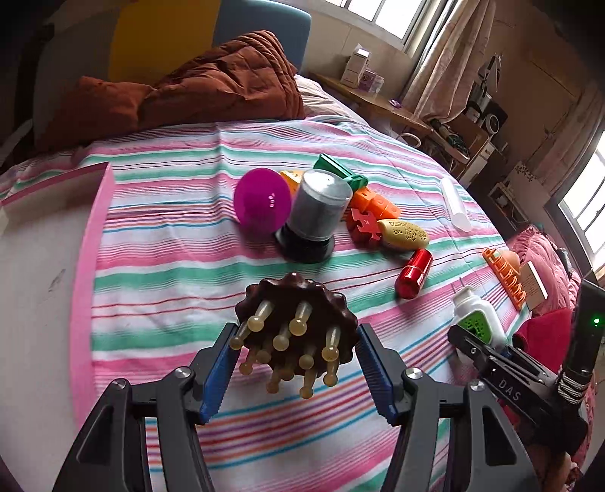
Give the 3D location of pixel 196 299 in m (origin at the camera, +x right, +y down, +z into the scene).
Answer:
(-0.069, 0.024, 0.147)

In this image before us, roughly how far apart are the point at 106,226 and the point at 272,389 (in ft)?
0.618

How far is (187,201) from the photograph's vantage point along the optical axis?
198 millimetres

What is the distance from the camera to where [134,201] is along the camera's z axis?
0.178 meters

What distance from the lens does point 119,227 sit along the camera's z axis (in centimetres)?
15.7

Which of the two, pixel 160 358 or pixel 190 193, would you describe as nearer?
pixel 160 358

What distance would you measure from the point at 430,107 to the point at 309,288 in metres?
1.761

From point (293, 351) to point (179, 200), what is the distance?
0.176 m

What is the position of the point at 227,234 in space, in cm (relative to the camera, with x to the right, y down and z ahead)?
(-5.8, -2.5, 18.4)

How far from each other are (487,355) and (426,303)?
0.307 feet

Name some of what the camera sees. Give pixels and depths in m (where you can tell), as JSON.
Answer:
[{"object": "striped bedspread", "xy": [170, 265], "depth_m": 0.155}, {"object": "dark brown round massager", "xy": [299, 307], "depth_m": 0.101}, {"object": "pink-edged box", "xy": [91, 227]}, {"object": "brown duvet", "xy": [212, 83], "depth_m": 0.266}, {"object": "bottle", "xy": [478, 316], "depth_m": 0.159}]

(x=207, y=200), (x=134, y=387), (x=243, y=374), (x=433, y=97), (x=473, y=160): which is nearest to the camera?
(x=134, y=387)

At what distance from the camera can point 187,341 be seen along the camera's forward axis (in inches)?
5.04

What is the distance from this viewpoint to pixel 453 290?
241mm

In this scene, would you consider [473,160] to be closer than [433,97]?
No

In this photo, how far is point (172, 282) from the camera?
0.149 m

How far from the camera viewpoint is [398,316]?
0.191 metres

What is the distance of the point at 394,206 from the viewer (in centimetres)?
26.7
